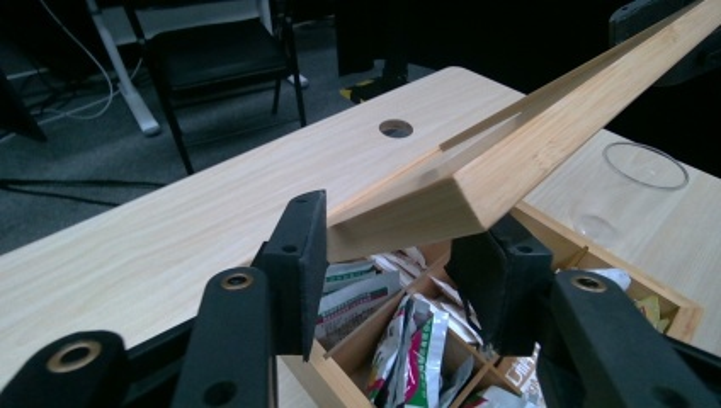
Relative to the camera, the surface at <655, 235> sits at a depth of 405 millimetres.
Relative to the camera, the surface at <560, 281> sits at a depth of 70 millimetres.
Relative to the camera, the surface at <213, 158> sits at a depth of 1459 millimetres.
